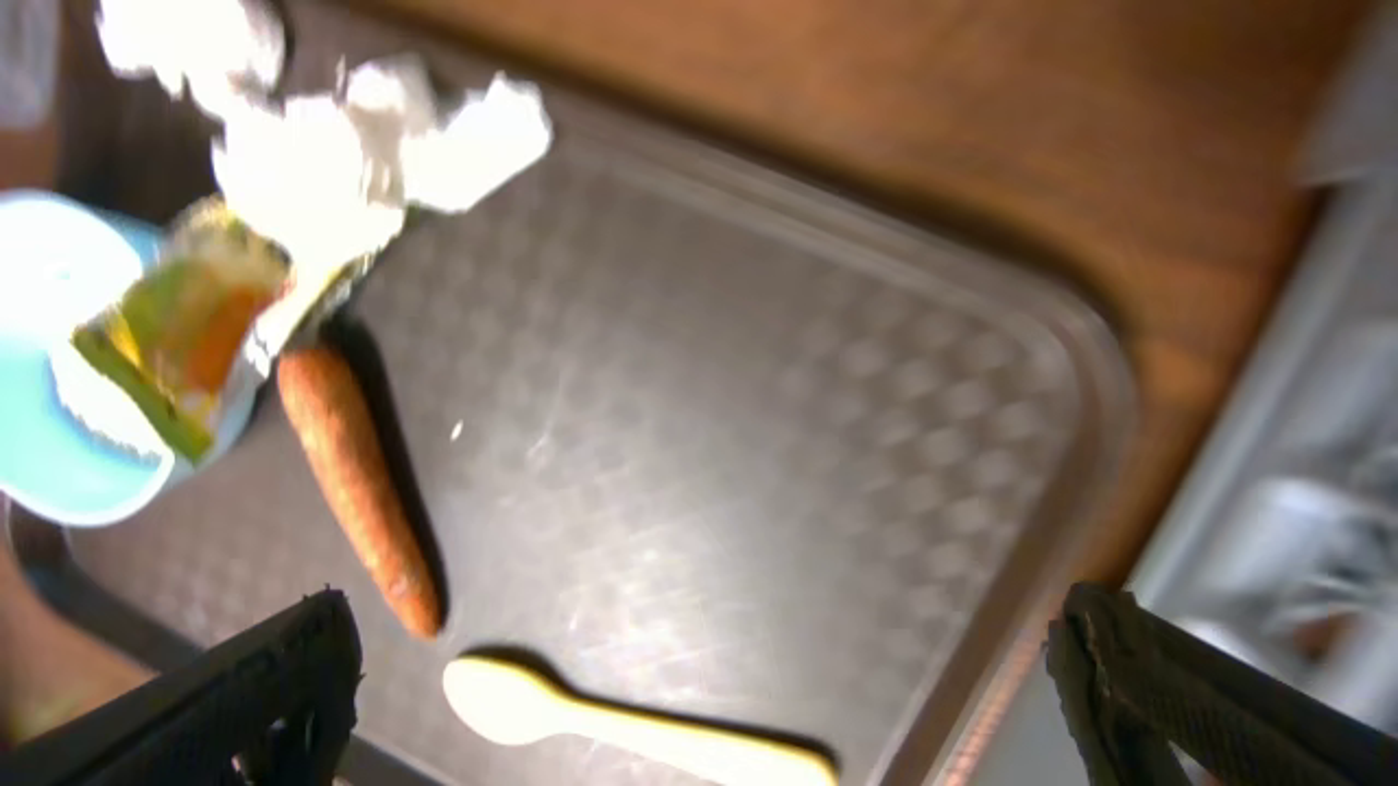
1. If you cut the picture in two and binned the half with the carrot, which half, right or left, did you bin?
Left
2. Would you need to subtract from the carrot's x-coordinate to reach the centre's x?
No
